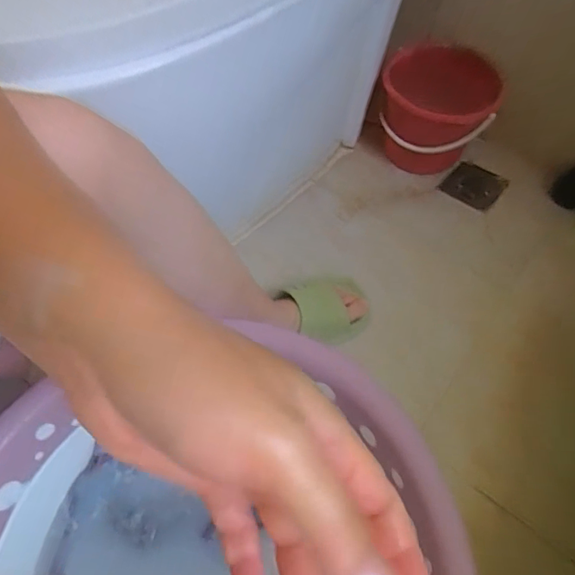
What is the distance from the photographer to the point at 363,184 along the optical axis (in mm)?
819

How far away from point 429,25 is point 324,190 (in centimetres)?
40.7

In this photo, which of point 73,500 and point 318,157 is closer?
point 73,500

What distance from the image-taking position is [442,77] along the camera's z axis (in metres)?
0.77

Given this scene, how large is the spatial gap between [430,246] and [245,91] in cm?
42.5

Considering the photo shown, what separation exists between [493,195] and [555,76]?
231 mm

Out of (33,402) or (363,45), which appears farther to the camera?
(363,45)

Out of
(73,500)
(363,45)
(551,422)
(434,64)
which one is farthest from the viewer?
(434,64)

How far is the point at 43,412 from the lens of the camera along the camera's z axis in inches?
17.60

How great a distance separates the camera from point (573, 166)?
0.81m

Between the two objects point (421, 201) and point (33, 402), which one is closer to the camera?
point (33, 402)

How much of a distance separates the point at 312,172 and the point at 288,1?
0.39 metres

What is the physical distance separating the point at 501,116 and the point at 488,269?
0.39 meters

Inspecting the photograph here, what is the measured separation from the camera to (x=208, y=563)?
465 mm

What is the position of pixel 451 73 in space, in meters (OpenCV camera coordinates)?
(0.293, -0.384, 0.753)

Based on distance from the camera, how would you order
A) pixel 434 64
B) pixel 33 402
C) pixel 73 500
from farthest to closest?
pixel 434 64 → pixel 73 500 → pixel 33 402

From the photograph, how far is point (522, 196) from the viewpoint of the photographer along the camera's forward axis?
81.6cm

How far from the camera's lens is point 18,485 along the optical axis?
1.467 ft

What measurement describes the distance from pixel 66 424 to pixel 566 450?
2.037 feet

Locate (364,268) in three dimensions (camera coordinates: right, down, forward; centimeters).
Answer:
(13.8, -3.3, 74.7)

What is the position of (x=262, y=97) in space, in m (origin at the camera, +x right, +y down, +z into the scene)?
(-0.035, -0.275, 0.611)

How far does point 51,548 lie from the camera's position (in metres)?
0.49

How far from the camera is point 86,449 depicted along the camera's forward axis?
52.1 cm
